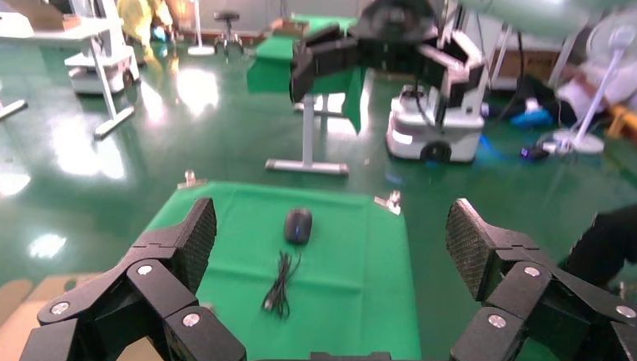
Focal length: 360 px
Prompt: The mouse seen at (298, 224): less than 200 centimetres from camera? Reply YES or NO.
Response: YES

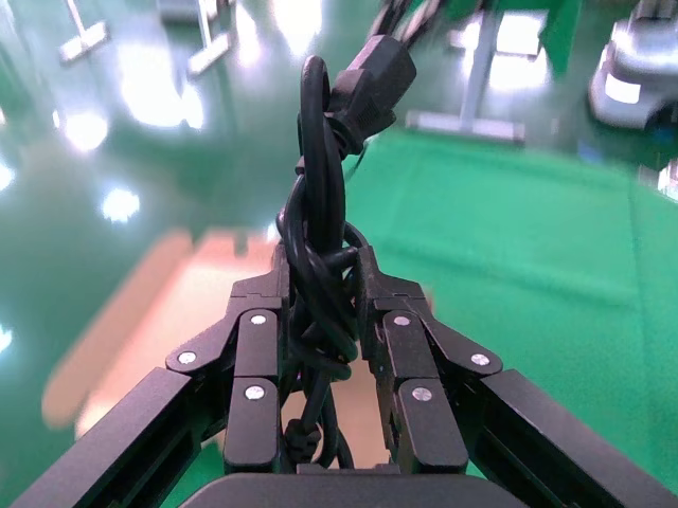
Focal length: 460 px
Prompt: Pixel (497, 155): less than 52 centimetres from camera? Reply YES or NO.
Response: NO

